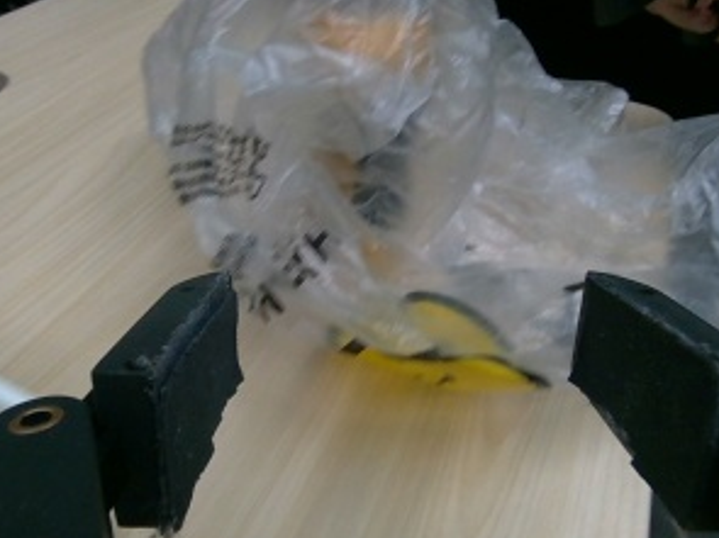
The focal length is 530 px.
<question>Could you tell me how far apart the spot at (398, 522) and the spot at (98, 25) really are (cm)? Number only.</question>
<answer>51.0</answer>
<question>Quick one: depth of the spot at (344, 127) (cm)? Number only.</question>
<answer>19.8</answer>
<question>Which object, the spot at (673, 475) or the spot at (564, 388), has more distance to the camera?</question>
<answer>spot at (564, 388)</answer>
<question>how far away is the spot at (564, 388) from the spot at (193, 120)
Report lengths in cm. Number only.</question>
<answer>20.6</answer>
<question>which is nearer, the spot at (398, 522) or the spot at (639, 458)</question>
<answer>spot at (639, 458)</answer>
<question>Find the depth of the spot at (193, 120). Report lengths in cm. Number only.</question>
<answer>20.9</answer>
